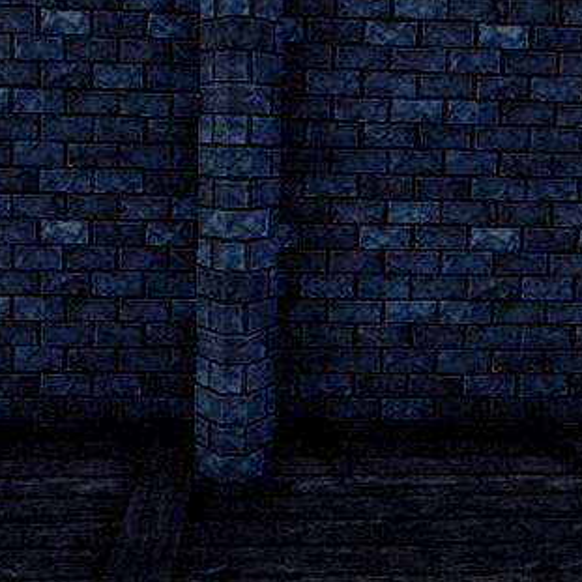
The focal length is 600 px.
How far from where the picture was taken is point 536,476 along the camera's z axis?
167 inches

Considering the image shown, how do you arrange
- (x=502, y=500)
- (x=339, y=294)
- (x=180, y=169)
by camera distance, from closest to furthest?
(x=502, y=500) → (x=180, y=169) → (x=339, y=294)

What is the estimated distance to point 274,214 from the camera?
12.1 feet

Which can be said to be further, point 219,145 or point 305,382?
point 305,382

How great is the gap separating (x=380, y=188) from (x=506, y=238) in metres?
1.03

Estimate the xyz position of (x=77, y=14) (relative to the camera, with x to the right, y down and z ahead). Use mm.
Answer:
(-1514, -1967, 3945)

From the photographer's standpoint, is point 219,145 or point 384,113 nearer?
point 219,145

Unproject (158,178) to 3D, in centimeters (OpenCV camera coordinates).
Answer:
(-96, -84, 427)

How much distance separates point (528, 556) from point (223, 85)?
3060mm

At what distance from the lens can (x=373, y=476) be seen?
4.21 metres

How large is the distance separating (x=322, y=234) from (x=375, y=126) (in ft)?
2.91

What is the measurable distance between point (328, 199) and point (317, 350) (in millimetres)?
1140

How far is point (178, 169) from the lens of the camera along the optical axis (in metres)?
4.26

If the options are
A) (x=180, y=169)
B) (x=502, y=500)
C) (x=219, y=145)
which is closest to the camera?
(x=219, y=145)

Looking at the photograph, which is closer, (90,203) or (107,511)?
(107,511)

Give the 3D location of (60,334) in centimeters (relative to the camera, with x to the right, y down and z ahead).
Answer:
(-168, 27, 452)

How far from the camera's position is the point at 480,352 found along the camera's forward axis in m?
4.71

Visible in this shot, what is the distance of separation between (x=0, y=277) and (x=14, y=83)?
140 cm

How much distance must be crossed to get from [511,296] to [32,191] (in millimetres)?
3623

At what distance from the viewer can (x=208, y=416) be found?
3.91 m

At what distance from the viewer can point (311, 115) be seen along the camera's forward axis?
4197mm

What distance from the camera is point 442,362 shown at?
471 centimetres

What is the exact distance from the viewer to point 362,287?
4536 mm
